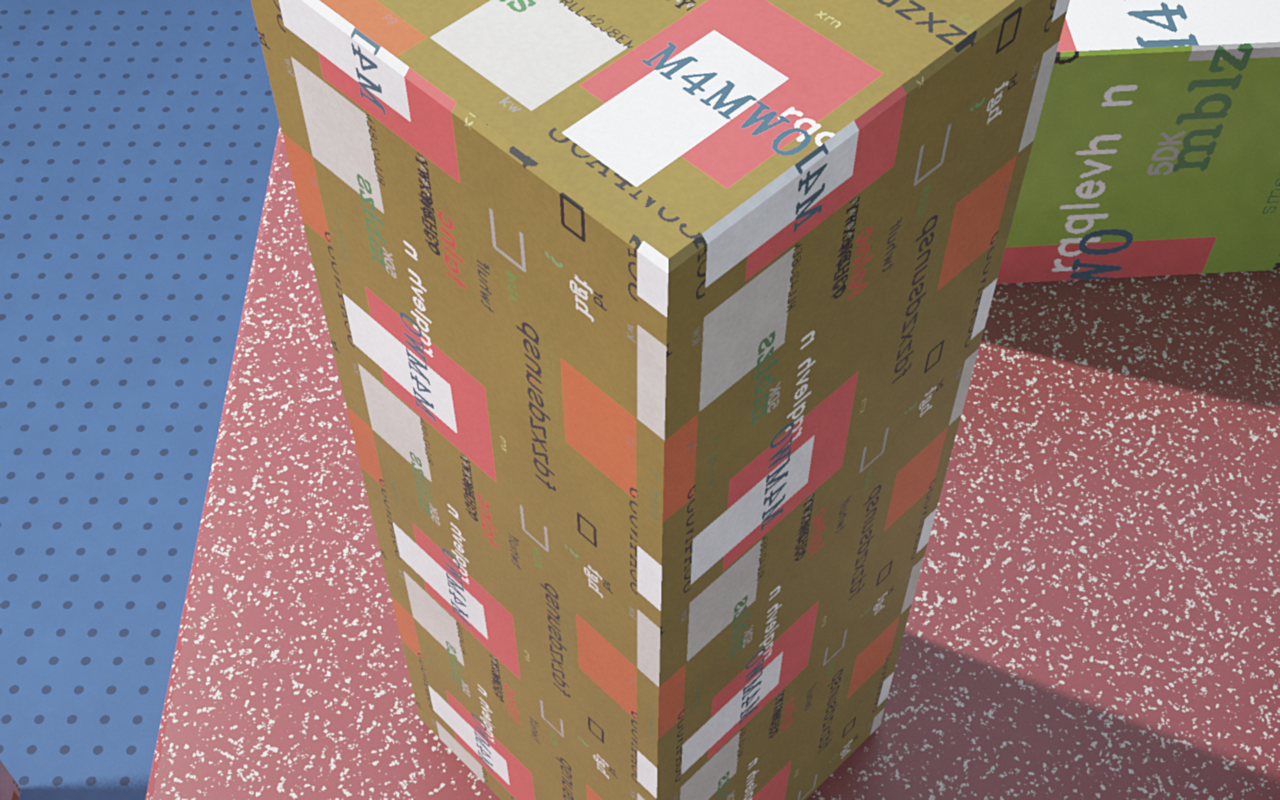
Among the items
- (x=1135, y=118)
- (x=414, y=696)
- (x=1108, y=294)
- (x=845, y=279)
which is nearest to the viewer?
(x=845, y=279)

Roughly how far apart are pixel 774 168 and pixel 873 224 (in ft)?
0.083

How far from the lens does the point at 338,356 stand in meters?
0.242

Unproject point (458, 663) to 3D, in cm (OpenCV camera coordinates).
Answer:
(-3.2, 4.7, 29.2)

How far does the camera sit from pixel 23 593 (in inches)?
48.10

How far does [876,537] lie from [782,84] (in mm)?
104

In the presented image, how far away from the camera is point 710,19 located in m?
0.178

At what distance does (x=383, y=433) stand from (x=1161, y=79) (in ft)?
0.670

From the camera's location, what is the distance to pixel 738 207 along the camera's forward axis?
16.1 cm

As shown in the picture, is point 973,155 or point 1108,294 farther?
point 1108,294

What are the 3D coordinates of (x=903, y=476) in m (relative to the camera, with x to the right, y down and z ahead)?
(0.040, 0.012, 0.249)

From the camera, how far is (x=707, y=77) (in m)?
0.172

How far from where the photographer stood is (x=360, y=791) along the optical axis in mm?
330

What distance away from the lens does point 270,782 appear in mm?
331

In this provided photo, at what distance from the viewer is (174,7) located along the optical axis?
1629 mm

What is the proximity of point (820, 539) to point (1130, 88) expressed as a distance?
0.567 ft

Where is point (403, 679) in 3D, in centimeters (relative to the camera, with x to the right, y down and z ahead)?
(-5.0, 5.9, 34.5)

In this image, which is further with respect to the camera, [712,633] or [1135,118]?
[1135,118]

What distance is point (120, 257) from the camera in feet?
4.679

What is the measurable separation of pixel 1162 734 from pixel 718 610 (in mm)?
155

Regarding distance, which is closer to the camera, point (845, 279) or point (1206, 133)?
point (845, 279)

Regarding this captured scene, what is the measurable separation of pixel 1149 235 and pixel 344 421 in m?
0.200

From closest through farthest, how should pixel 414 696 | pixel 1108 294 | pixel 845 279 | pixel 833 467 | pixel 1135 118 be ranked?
1. pixel 845 279
2. pixel 833 467
3. pixel 414 696
4. pixel 1135 118
5. pixel 1108 294
